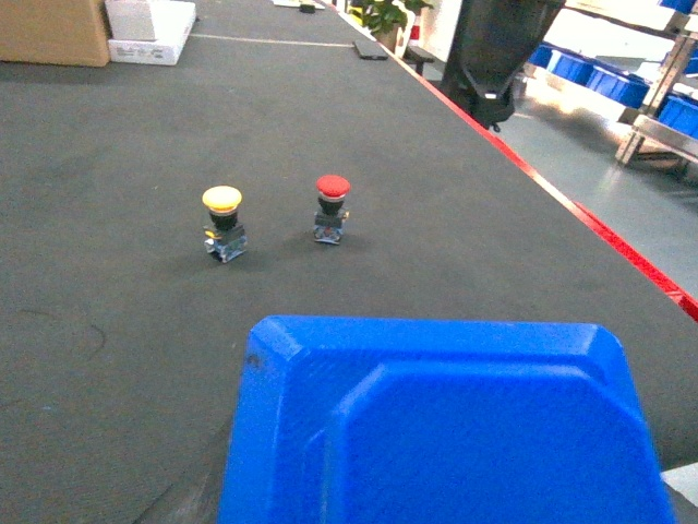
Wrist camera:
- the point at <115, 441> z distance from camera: 336 millimetres.
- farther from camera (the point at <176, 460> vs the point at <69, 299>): The point at <69, 299>.
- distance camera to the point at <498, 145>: 908 millimetres.
